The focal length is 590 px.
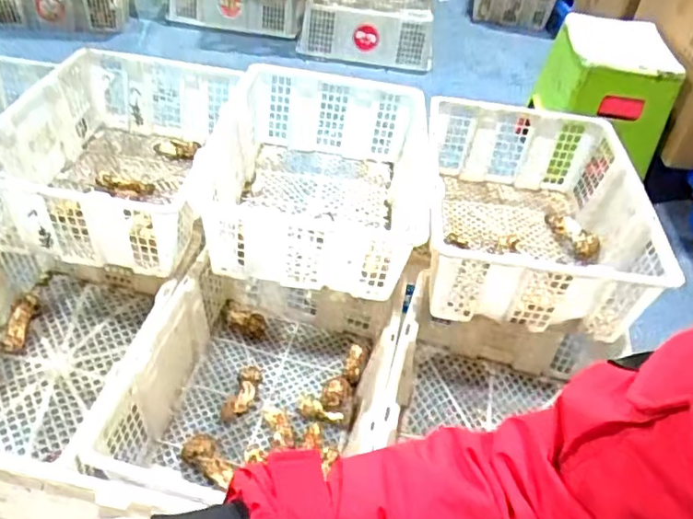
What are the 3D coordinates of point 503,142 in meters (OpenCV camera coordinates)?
(0.314, -0.235, 1.180)

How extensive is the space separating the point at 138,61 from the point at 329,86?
1.179 ft

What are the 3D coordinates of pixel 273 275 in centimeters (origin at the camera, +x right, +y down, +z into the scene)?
(-11.7, 2.6, 93.4)

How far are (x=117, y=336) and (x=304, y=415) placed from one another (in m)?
0.359

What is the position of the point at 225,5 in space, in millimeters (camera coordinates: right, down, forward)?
(-367, -772, 1765)

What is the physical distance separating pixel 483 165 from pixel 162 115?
66.2cm

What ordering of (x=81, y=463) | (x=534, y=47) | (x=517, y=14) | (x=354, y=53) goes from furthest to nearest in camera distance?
(x=517, y=14)
(x=534, y=47)
(x=354, y=53)
(x=81, y=463)

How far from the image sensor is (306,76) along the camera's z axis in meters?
1.084

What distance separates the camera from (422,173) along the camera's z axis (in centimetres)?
118.1

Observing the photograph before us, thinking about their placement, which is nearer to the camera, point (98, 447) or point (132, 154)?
point (98, 447)

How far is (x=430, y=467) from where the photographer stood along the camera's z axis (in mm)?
385

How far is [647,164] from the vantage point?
1.645 meters

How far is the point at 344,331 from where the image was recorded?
43.14 inches

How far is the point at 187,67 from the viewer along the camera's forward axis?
107.6cm

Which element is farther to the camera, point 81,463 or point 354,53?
point 354,53

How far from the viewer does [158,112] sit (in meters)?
1.174

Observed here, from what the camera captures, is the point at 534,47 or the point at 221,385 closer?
the point at 221,385

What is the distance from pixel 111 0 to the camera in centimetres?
166.3

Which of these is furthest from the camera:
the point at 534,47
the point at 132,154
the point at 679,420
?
the point at 534,47

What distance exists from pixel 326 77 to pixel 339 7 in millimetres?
721

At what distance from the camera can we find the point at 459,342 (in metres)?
1.093

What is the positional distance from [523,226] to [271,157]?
0.510 meters

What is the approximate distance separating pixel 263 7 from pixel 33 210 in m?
1.189
